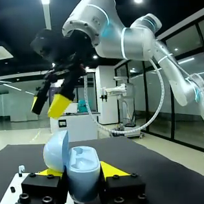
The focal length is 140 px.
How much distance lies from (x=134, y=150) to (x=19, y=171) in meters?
0.434

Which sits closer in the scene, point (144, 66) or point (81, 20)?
point (81, 20)

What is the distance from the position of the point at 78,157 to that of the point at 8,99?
5605 mm

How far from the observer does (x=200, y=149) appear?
188.3 centimetres

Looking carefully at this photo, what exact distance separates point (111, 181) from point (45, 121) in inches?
193.68

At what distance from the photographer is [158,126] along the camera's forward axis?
129.15 inches

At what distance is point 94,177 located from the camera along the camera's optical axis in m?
0.089

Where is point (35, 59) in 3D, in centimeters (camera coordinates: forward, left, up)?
(412.7, 224.2, 151.3)

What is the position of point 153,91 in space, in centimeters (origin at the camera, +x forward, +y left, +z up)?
(353.1, -141.3, 29.5)

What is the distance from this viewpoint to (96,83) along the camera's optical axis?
4987 mm

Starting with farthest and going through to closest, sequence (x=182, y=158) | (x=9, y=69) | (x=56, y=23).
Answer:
(x=9, y=69) → (x=56, y=23) → (x=182, y=158)

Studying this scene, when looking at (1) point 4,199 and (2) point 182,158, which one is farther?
(2) point 182,158

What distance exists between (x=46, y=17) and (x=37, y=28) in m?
0.675

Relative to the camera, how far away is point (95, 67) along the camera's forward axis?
5.025m

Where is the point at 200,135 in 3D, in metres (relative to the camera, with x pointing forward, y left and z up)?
(2.111, -1.957, -0.604)

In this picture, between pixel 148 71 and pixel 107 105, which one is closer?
pixel 148 71

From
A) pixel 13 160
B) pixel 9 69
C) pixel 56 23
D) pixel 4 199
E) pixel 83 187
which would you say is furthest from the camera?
pixel 9 69

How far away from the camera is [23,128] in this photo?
4249 mm

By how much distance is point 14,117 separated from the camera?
14.347 ft

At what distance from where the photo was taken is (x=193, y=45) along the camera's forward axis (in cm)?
222.3

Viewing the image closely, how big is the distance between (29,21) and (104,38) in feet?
9.585

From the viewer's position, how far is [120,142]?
674 mm

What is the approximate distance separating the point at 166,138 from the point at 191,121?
752 mm
